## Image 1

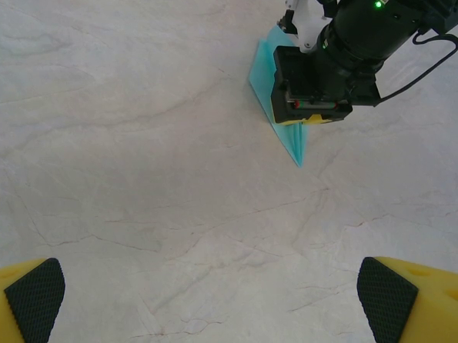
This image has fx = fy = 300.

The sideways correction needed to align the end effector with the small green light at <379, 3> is 0.118 metres to the right.
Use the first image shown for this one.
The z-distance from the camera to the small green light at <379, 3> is 0.205 metres.
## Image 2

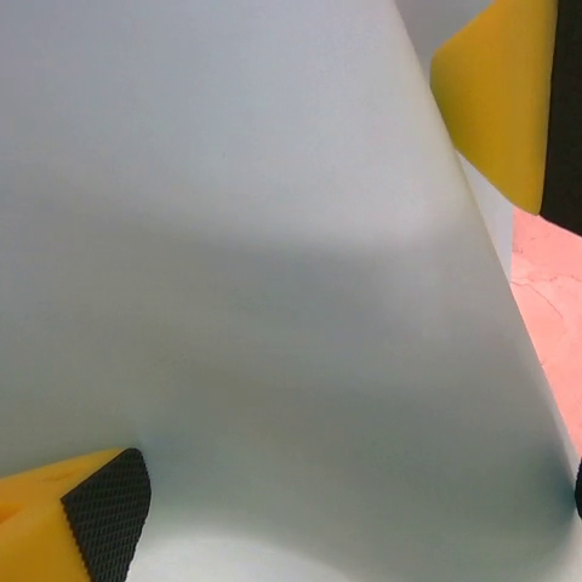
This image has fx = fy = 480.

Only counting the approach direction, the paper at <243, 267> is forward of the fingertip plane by 0.020 metres.
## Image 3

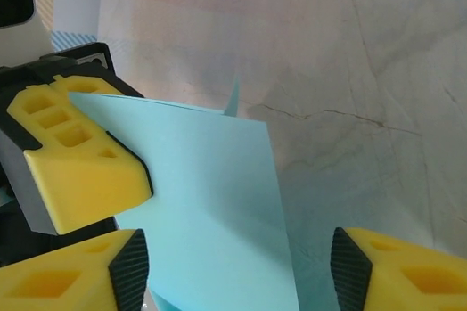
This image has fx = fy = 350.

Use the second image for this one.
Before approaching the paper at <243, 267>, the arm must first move 0.023 metres to the left and 0.035 metres up.
